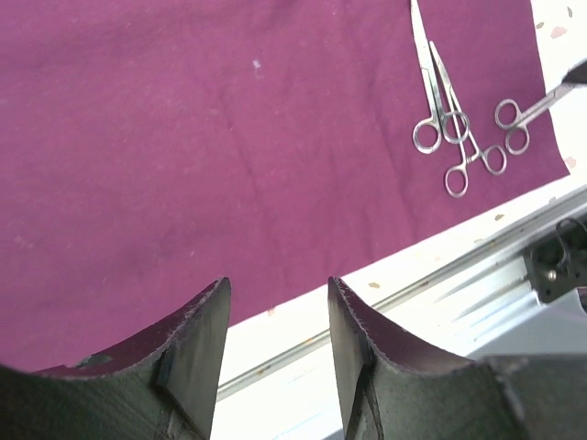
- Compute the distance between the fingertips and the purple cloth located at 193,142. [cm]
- 17.4 cm.
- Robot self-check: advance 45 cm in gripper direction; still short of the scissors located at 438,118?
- Nope.
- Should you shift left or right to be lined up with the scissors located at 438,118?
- Right.
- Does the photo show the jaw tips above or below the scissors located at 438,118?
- Below.
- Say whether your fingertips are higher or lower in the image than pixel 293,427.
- Higher.
